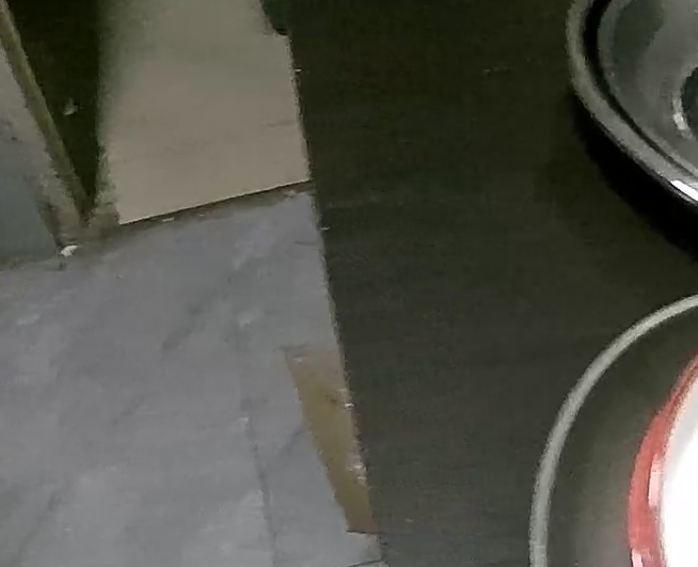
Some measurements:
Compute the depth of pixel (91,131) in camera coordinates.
1.3 m

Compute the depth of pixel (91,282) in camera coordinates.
1.2 m

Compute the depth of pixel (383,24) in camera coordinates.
0.3 m

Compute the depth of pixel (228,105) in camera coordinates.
1.4 m

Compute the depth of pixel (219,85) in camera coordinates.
1.4 m

